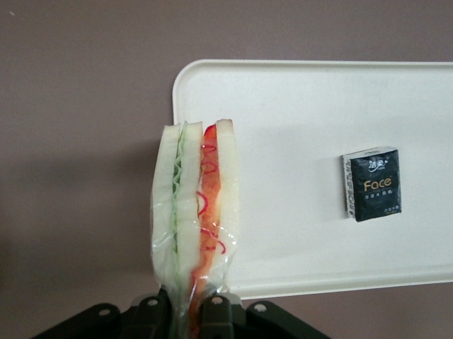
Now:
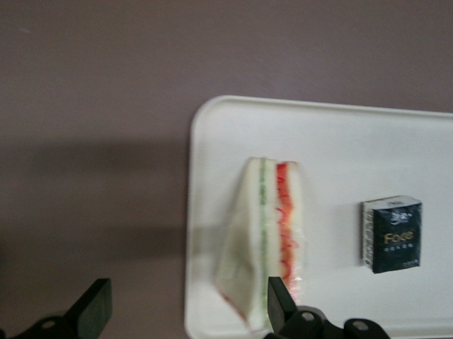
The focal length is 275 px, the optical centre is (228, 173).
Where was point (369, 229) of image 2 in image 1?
[350, 180]
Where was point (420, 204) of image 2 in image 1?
[395, 151]
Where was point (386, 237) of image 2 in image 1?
[365, 185]
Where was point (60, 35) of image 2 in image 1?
[43, 15]
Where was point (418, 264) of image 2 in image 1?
[400, 210]
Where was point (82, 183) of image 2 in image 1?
[76, 154]
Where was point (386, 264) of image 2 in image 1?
[368, 211]
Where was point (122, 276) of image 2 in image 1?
[120, 239]
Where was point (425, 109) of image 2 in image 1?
[395, 60]
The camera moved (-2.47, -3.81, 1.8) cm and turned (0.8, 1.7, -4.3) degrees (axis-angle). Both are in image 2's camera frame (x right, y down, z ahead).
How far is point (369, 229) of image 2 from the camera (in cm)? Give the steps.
In image 1: (350, 180)
Lens distortion: small
Corrected for the turn = (350, 180) rotated by (-0.8, -1.7, 4.3) degrees = (339, 192)
Disparity in y = 192 - 229 = -37 px
Pixels from centre = 192 - 173 = 19 px
Depth = (focal length * move down - pixels from centre * move ahead) / disparity = (275 * (-3.81) - 19 * 1.8) / (-37) = (-1047.75 - 34.2) / (-37) = -1081.95 / (-37) = 29.2 cm
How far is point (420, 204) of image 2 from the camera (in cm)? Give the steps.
In image 1: (395, 151)
Lens distortion: small
Corrected for the turn = (395, 151) rotated by (-0.8, -1.7, 4.3) degrees = (385, 167)
Disparity in y = 167 - 204 = -37 px
Pixels from centre = 167 - 173 = -6 px
Depth = (focal length * move down - pixels from centre * move ahead) / disparity = (275 * (-3.81) - (-6) * 1.8) / (-37) = (-1047.75 - (-10.8)) / (-37) = -1036.95 / (-37) = 28.0 cm
